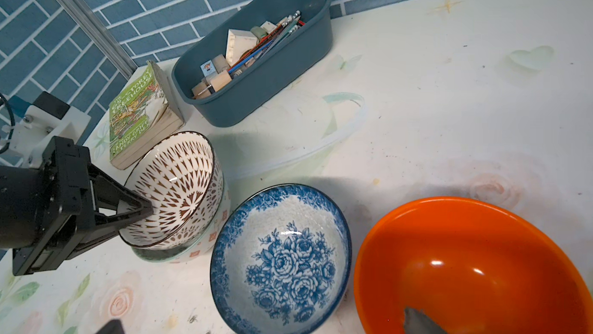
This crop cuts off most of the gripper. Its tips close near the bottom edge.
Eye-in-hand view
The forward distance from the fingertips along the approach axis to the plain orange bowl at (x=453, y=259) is 9 cm.
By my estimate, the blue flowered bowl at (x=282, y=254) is 27 cm from the camera.
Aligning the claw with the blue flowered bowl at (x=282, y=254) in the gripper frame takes 2 cm to the right and 10 cm down.
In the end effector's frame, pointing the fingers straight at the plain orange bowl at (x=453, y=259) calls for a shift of 14 cm to the right and 6 cm down.
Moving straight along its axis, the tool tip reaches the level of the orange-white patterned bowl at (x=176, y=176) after 22 cm.
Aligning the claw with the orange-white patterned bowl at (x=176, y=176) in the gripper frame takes 10 cm to the left and 7 cm down.
